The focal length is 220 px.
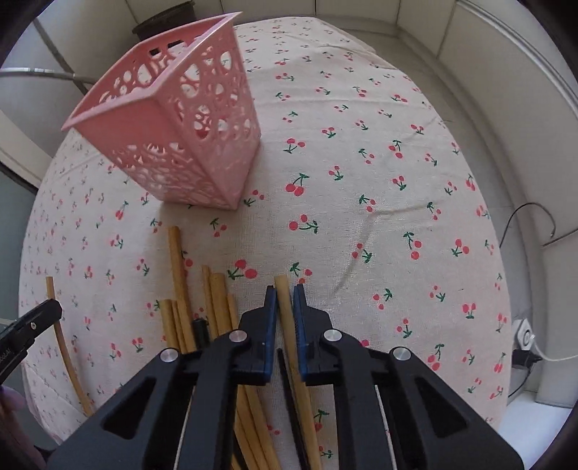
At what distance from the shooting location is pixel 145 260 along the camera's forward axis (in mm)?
140

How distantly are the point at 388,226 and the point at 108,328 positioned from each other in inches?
8.79

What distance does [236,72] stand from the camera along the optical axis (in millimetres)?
93

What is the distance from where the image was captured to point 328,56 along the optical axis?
0.613ft

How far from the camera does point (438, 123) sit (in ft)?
0.515

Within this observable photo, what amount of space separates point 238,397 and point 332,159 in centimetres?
16.7

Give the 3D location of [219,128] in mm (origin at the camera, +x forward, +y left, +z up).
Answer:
(98, 33, 55)

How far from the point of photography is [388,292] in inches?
4.75

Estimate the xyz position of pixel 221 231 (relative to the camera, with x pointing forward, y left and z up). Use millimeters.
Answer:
(141, 41, 5)

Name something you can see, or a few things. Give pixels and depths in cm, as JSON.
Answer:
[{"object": "basket", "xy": [202, 119], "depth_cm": 8.2}]

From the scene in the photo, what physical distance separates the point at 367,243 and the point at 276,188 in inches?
2.71

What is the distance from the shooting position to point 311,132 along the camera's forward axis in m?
0.158

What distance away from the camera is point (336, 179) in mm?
144

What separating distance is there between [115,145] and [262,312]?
10.9 centimetres

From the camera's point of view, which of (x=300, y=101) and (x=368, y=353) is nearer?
(x=368, y=353)

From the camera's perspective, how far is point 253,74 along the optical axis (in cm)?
18.1

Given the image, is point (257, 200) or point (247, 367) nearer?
point (247, 367)

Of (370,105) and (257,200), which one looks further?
(370,105)
